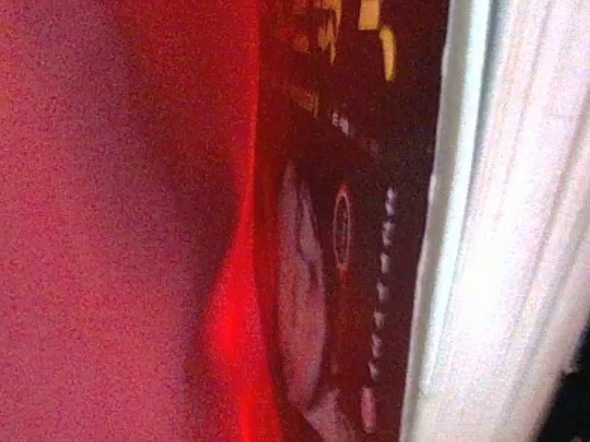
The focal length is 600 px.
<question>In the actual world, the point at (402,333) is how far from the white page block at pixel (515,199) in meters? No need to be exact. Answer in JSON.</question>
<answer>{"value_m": 0.02}</answer>
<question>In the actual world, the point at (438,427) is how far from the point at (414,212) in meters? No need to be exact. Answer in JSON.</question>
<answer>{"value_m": 0.02}</answer>
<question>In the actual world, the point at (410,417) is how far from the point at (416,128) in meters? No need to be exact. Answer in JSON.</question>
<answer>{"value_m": 0.03}</answer>
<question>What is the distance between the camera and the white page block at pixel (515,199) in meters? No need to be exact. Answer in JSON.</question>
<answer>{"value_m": 0.05}</answer>
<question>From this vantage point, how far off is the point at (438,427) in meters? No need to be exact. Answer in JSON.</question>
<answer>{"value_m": 0.06}</answer>
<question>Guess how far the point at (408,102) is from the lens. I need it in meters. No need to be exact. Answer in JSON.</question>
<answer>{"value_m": 0.06}</answer>
